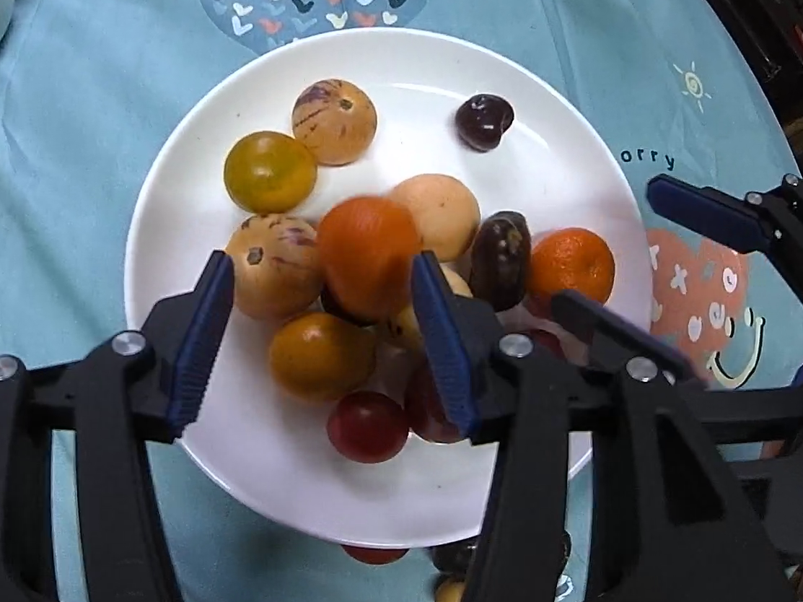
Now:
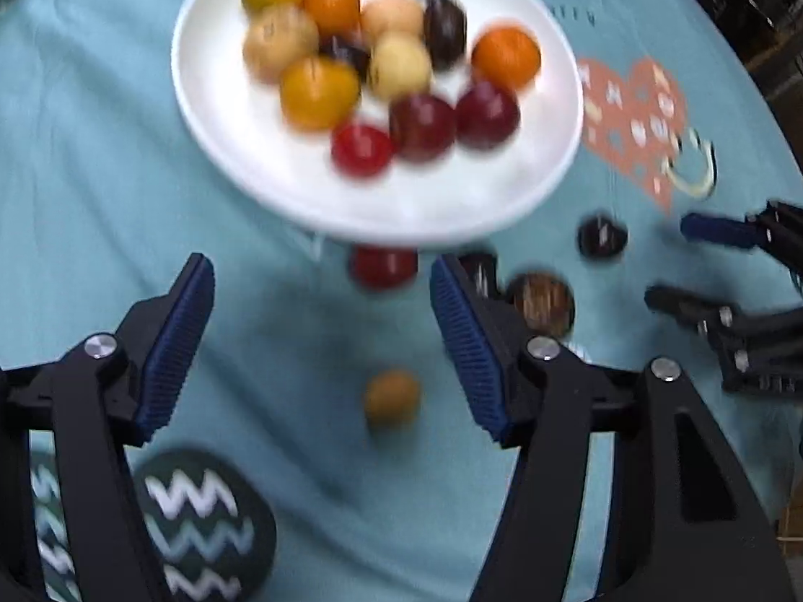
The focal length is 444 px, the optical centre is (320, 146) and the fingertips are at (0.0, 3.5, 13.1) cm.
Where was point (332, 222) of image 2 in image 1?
[320, 533]
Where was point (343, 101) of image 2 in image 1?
[350, 378]
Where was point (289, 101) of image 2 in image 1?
[280, 369]
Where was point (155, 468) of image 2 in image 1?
out of view
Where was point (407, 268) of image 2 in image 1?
[397, 555]
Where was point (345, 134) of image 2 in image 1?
[349, 415]
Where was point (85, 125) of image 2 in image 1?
[34, 320]
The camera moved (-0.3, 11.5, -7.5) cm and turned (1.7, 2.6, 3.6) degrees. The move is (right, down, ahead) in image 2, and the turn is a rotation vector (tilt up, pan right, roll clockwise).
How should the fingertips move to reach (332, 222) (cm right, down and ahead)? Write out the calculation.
Same point in image 1: (320, 533)
Lens distortion: too large to triangulate
Depth by eye: about 19.2 cm
Right of the camera = (x - centre x) * depth / focal length = (332 - 320) * 19.2 / 444 = 0.5 cm
Down from the camera = (y - centre y) * depth / focal length = (222 - 146) * 19.2 / 444 = 3.3 cm
Offset = (right, down, depth) - fingertips = (0.5, 3.3, 19.2) - (0.0, 3.5, 13.1) = (0.5, -0.2, 6.1) cm
Between the fingers? no
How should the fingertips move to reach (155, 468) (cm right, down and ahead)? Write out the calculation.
Same point in image 1: out of view, so can't triangulate
Depth by eye: about 15.6 cm
Right of the camera: about -7.7 cm
Down from the camera: about 15.0 cm
Offset = (right, down, depth) - fingertips = (-7.7, 15.0, 15.6) - (0.0, 3.5, 13.1) = (-7.7, 11.5, 2.5) cm
Between the fingers? no
